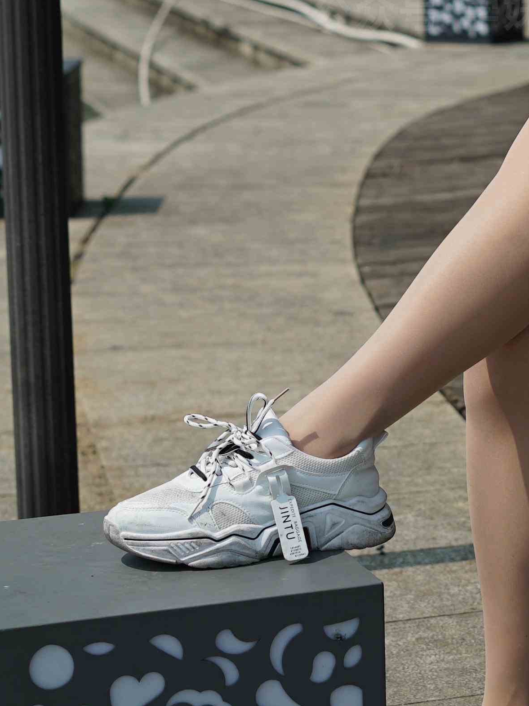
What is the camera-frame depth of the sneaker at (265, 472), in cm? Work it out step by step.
Opposite edges: (103, 523), (387, 501)
Actual span across the view ~ 27.4 cm
Span in pixels = sqrt((387 - 103)**2 + (523 - 501)**2) = 285 px
Focal length ~ 2650 px
Depth = focal length * actual span / span in pixels = 2650 * 27.4 / 285 = 254.8 cm
